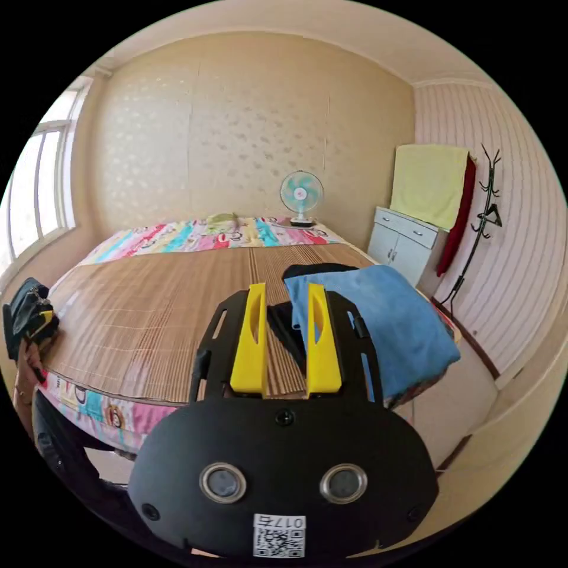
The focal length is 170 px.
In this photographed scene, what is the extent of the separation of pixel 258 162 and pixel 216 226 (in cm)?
70.7

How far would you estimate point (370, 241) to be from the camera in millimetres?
1796

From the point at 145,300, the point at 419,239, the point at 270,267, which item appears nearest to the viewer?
the point at 145,300

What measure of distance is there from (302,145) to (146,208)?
1.66 m

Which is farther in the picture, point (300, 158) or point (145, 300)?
point (300, 158)

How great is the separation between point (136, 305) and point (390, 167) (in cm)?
237.4

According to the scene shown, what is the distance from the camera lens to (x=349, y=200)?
1.51 metres

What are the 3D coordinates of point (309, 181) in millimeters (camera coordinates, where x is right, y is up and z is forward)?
(203, 881, 1174)

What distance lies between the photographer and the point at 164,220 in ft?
4.47

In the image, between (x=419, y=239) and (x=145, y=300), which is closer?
(x=145, y=300)

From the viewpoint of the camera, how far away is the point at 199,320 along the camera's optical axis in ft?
1.46

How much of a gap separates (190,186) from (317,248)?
1.34m

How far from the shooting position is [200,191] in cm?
128.8

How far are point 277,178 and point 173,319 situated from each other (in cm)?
145.2

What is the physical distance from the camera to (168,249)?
0.88m

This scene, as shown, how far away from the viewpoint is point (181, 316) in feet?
1.47

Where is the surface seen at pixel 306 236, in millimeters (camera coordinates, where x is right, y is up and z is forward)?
(148, 376, 1108)

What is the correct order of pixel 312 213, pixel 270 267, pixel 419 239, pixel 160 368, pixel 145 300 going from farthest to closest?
pixel 312 213 > pixel 419 239 > pixel 270 267 > pixel 145 300 > pixel 160 368

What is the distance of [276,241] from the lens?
3.356ft

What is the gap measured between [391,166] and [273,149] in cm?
130.3

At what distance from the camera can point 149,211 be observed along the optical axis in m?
1.27

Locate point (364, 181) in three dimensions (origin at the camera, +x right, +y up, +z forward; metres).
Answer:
(0.834, 1.140, 1.400)

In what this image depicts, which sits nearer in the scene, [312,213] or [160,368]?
[160,368]
